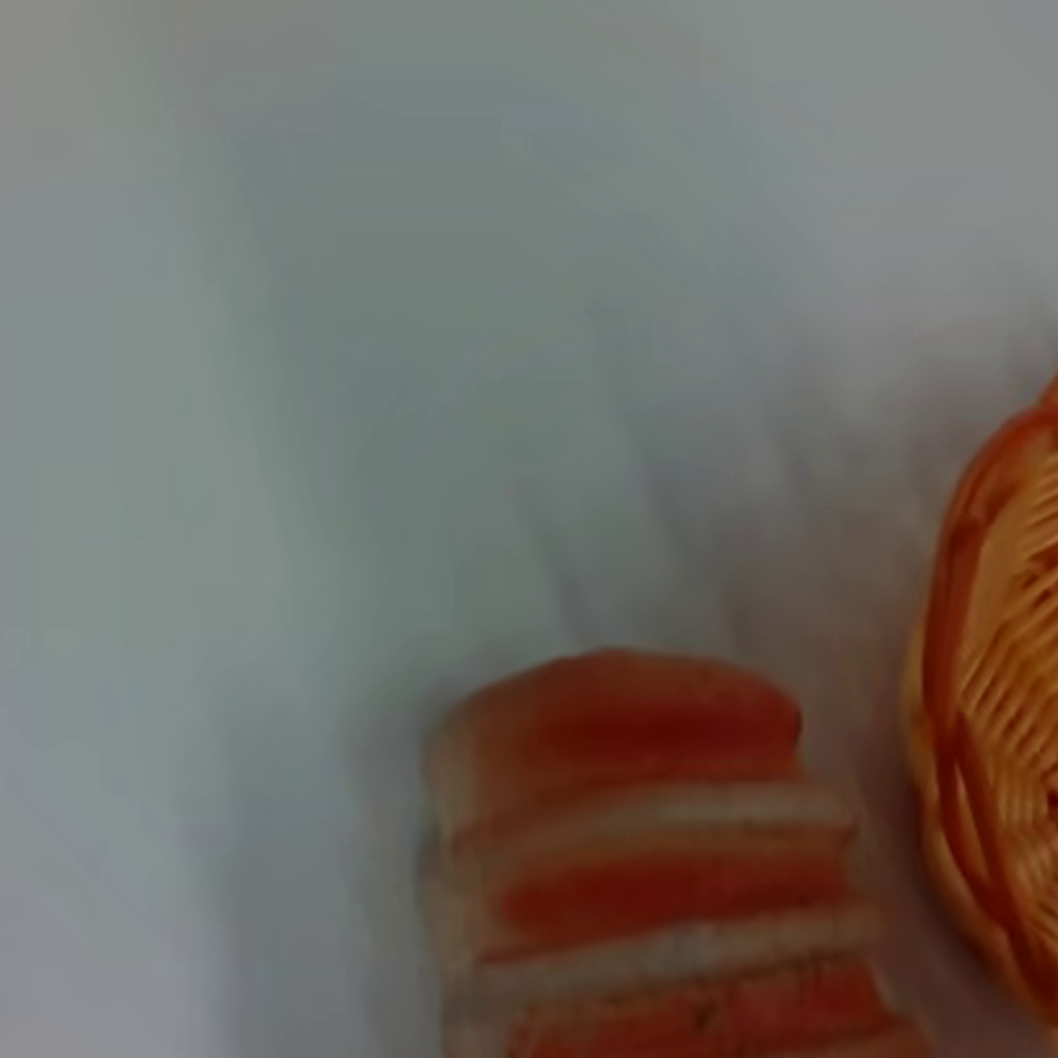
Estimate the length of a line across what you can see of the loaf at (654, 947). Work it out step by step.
Real span ~ 5.6 cm
Opposite edges: (441, 980), (872, 915)
Span in pixels = sqrt((872 - 441)**2 + (980 - 915)**2) = 436 px
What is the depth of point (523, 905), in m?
0.189
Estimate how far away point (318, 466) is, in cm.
23.6
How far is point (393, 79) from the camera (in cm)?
26.7
